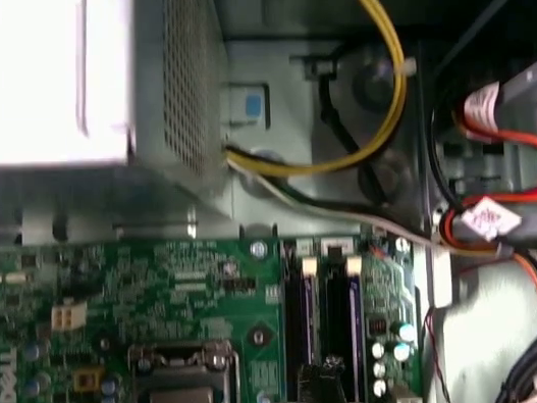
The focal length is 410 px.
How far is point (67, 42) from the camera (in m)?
0.063
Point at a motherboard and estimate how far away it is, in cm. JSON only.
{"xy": [106, 346], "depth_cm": 19.6}
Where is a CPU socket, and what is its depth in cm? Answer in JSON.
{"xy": [185, 382], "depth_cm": 19.3}
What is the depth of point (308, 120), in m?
0.220
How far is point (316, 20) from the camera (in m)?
0.204
